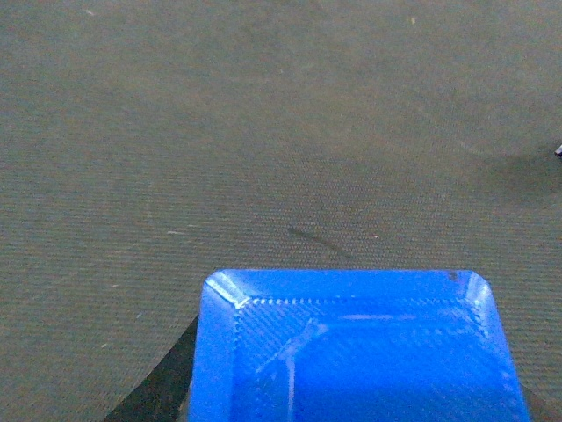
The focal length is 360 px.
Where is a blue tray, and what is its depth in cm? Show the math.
Position in the image: (299, 345)
Opposite edges: (197, 345), (507, 345)
Apparent size = 507 − 197 = 310 px
Real size ≈ 5.4 cm
Depth = focal length × real size ÷ apparent size = 360 × 5.4 ÷ 310 = 6.3 cm
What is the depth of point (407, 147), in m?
0.240
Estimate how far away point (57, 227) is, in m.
0.193
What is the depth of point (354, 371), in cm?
5.8
